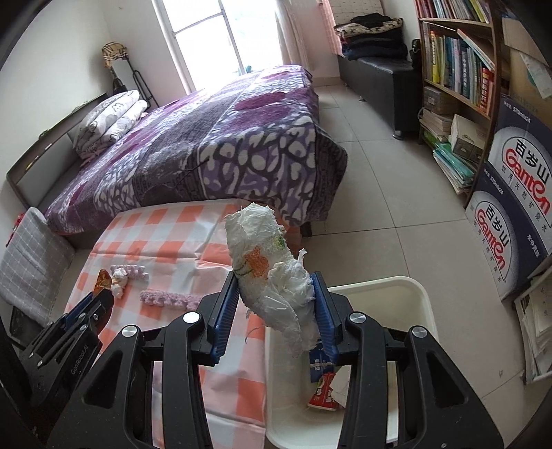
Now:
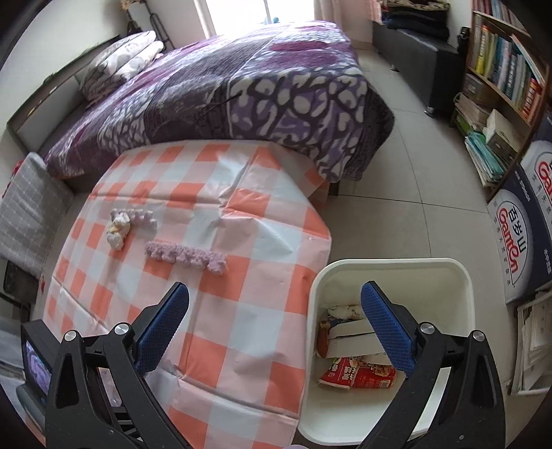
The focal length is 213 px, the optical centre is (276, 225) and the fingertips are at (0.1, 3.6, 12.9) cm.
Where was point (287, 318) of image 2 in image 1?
[247, 342]
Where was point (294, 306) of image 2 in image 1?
[252, 333]
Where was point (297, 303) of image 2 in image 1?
[255, 330]
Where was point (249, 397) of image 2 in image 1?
[224, 409]
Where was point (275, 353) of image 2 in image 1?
[239, 371]
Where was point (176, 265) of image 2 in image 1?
[164, 308]
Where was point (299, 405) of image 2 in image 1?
[262, 414]
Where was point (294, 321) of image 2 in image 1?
[253, 344]
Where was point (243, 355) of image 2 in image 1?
[217, 374]
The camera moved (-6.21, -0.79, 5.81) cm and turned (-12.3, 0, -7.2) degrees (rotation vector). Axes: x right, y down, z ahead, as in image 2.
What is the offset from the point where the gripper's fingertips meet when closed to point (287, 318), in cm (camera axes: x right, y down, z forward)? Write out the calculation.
Same point in image 1: (247, 342)
Lens distortion: too large to triangulate
Depth by eye ≈ 20.6 cm
Right of the camera ≈ 1.2 cm
Down from the camera ≈ 9.6 cm
Offset = (right, down, depth) − fingertips = (1.2, 9.6, 20.6) − (0.1, 3.6, 12.9) = (1.1, 6.0, 7.7) cm
Would closing now pinch that exact spot? no
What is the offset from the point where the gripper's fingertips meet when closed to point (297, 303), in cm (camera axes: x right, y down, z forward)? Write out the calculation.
Same point in image 1: (255, 330)
Lens distortion: too large to triangulate
Depth by eye ≈ 21.3 cm
Right of the camera ≈ 2.3 cm
Down from the camera ≈ 8.2 cm
Offset = (right, down, depth) − fingertips = (2.3, 8.2, 21.3) − (0.1, 3.6, 12.9) = (2.2, 4.6, 8.4) cm
Would closing now pinch that exact spot? no
